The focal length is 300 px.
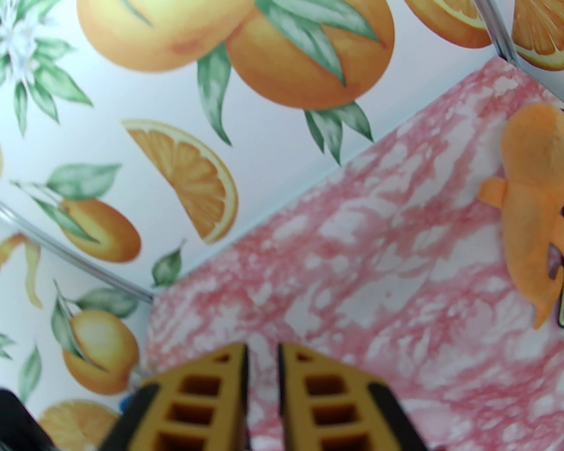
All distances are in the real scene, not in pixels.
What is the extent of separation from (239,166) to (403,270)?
0.355 metres

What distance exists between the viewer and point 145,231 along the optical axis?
69.8cm

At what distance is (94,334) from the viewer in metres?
0.718

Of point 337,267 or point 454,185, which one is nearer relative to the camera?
point 454,185

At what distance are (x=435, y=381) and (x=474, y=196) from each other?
224mm

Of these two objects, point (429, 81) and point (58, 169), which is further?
point (58, 169)

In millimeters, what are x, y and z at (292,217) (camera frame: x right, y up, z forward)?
(52, -9, 560)

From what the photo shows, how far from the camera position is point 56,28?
322mm

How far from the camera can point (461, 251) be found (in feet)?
0.912

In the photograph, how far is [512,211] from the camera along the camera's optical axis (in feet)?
0.661

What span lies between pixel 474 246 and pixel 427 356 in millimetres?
133

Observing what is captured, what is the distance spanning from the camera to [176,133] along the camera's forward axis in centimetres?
50.3

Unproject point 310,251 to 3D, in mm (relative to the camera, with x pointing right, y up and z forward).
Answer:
(74, -64, 475)

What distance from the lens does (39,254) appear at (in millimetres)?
696

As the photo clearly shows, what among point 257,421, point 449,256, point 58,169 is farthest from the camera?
point 58,169

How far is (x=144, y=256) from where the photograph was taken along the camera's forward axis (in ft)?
2.535

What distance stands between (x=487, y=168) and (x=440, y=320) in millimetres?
203
